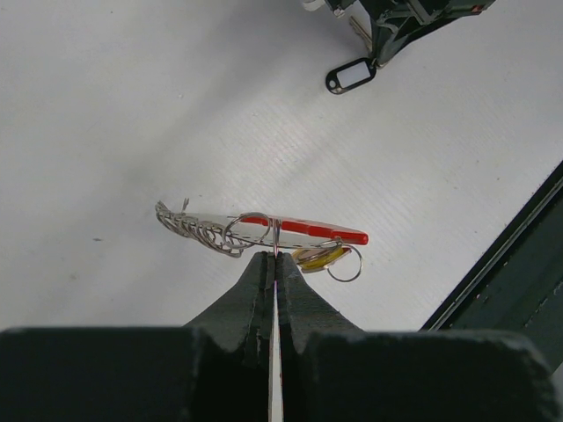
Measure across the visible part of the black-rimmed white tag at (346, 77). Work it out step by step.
True size ≈ 4.6 cm
Opposite edges: (327, 86), (372, 65)
Apparent size = √((372 - 327)² + (86 - 65)²) = 50 px
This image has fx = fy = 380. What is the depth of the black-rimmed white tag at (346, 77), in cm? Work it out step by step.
Distance = focal length · true size / apparent size = 380 · 4.6 / 50 = 35.0 cm
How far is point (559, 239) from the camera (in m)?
0.400
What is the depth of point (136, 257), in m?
0.313
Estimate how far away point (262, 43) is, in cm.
32.8
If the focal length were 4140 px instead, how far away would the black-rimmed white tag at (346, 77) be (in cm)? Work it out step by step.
Distance = focal length · true size / apparent size = 4140 · 4.6 / 50 = 380.9 cm
